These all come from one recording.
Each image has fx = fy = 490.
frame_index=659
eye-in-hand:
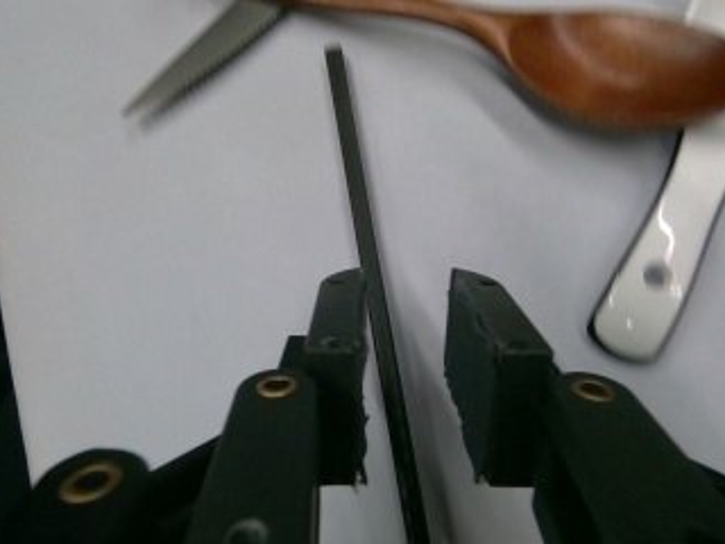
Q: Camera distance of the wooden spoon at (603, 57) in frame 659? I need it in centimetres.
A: around 14.0 centimeters
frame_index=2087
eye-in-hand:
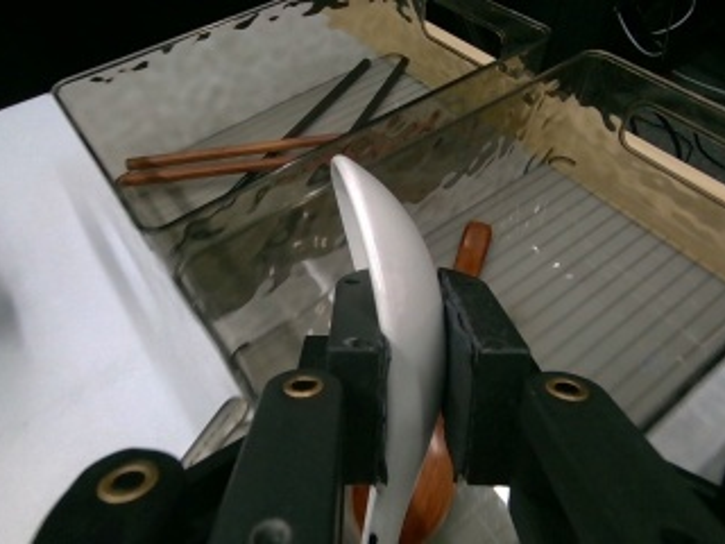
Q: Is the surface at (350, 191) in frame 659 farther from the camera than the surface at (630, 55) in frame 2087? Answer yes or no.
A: no
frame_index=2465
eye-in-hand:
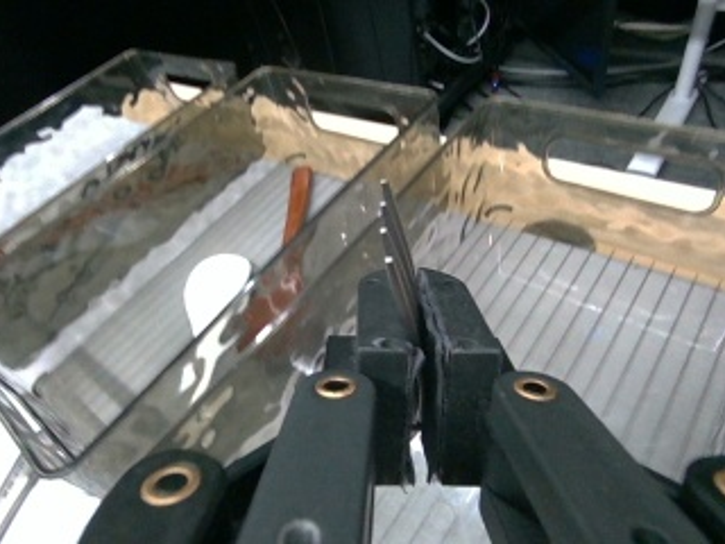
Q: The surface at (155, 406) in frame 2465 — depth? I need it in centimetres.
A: around 19.1 centimeters
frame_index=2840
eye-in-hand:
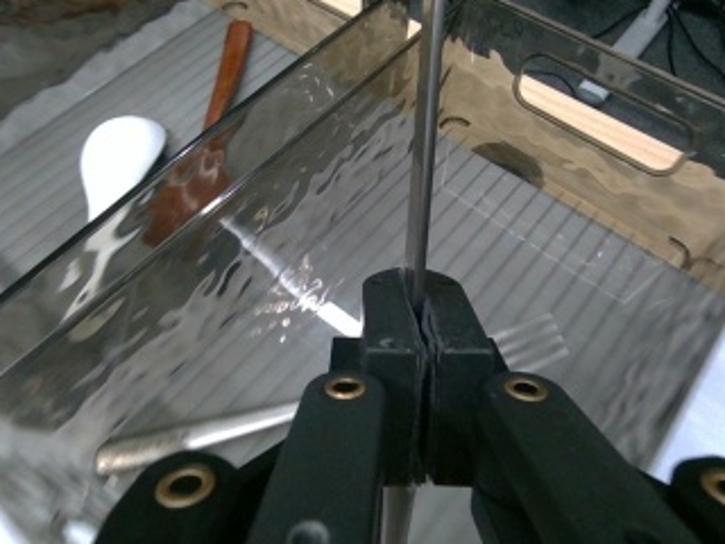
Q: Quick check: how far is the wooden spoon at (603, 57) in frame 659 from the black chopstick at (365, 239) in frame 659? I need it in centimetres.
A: around 8.5 centimeters
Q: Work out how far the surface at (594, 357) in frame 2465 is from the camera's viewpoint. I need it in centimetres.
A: around 23.7 centimeters
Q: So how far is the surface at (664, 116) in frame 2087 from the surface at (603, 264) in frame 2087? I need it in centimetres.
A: around 8.5 centimeters
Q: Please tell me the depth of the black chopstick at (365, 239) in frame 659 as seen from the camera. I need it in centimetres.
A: around 14.2 centimeters
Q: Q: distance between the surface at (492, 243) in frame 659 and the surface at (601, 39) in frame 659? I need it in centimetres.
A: around 6.7 centimeters
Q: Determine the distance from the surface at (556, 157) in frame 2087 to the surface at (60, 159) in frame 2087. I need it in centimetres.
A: around 36.0 centimeters
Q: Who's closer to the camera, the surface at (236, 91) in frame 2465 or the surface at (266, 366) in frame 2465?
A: the surface at (266, 366) in frame 2465
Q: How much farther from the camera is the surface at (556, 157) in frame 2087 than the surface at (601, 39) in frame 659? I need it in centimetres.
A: 18.8 centimeters
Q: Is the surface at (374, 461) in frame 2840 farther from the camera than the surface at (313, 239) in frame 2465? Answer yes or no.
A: no
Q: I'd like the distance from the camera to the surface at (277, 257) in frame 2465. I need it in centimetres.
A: around 21.8 centimeters
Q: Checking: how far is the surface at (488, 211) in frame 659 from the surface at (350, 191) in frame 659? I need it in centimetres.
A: around 4.1 centimeters
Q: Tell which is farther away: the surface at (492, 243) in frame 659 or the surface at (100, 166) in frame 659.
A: the surface at (100, 166) in frame 659
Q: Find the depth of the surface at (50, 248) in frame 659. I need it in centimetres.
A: around 15.1 centimeters
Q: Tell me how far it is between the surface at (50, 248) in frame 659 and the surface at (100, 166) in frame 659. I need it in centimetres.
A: around 3.2 centimeters
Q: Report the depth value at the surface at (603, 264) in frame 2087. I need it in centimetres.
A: around 27.8 centimeters
